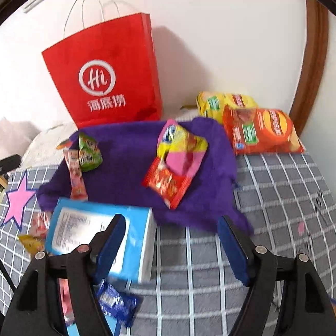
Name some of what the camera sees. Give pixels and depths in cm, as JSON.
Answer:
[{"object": "blue wrapper", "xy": [117, 302], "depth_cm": 14.4}, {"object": "purple cloth", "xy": [127, 168], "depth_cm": 30.3}, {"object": "red paper bag", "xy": [109, 75], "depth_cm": 26.2}, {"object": "long pink stick pack", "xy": [77, 179], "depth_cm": 27.2}, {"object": "blue box", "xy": [139, 235], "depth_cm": 16.7}, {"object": "grey checked cover", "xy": [285, 207], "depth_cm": 21.8}]

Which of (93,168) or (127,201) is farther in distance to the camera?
(93,168)

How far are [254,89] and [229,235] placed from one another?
0.482 meters

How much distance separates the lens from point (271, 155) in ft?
0.961

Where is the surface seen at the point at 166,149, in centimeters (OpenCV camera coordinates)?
(-0.3, -3.1, 26.1)

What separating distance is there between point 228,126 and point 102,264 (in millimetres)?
313

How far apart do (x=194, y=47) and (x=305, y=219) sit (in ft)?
1.486

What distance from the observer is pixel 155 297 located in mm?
161

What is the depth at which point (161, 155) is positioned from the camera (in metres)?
0.265

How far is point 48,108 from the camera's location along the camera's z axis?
1.364 ft

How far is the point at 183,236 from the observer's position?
0.217 metres

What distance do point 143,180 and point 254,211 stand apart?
0.198m

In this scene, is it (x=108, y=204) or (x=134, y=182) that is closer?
(x=108, y=204)

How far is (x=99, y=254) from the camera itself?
0.216 ft

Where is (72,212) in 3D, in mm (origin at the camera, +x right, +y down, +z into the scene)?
(-135, 62, 189)

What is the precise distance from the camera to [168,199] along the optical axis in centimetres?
24.1

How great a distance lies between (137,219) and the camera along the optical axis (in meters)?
0.178

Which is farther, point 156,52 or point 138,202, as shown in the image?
point 156,52
